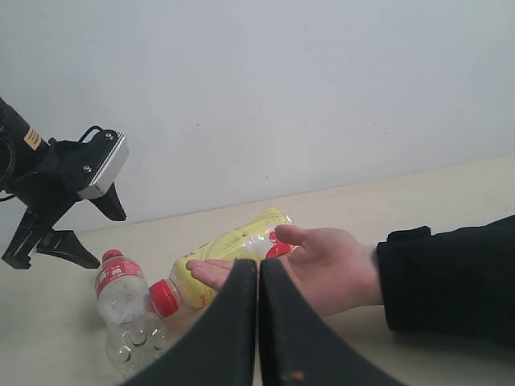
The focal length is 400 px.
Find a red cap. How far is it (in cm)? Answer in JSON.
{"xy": [165, 301], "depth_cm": 45.8}
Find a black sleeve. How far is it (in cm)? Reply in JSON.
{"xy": [447, 281], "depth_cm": 28.8}
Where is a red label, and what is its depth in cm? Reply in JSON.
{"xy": [115, 268], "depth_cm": 50.1}
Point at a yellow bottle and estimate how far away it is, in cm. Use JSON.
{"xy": [253, 241], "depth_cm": 50.2}
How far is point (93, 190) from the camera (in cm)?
35.4
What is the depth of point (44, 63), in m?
0.66
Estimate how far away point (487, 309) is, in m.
0.28
